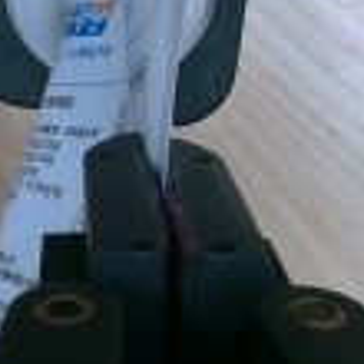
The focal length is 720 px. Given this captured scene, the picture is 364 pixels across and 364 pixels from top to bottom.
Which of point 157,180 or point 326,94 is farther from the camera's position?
point 326,94

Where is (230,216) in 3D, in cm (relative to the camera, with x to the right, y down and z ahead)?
(0.5, 0.4, 8.9)

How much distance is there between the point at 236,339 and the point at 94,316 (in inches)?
0.70

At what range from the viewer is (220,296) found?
8.0 centimetres

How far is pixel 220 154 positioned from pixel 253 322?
0.21 m

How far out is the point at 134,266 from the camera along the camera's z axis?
0.08m

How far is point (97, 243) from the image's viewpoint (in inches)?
3.19

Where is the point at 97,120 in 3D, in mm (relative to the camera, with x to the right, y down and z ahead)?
(-17, -12, 141)

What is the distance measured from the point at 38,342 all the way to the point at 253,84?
0.732 ft

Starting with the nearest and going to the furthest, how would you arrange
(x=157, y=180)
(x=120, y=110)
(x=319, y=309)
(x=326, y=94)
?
(x=319, y=309) < (x=157, y=180) < (x=120, y=110) < (x=326, y=94)

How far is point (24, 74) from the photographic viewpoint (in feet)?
0.62

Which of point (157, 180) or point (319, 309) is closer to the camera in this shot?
point (319, 309)

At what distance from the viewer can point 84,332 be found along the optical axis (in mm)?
70

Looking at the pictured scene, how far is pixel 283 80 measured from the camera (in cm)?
28.2

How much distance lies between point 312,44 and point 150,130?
18.2 centimetres

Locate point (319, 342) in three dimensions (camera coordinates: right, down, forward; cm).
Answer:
(1.3, 1.5, 7.2)

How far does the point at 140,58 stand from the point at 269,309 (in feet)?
0.20

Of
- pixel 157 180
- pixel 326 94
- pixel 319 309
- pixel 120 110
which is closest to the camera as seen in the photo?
pixel 319 309

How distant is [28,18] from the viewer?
188 mm

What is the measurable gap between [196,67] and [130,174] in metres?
0.10

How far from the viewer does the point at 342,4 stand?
0.28 m

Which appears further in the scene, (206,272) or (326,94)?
(326,94)

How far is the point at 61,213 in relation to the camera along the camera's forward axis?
0.455 ft
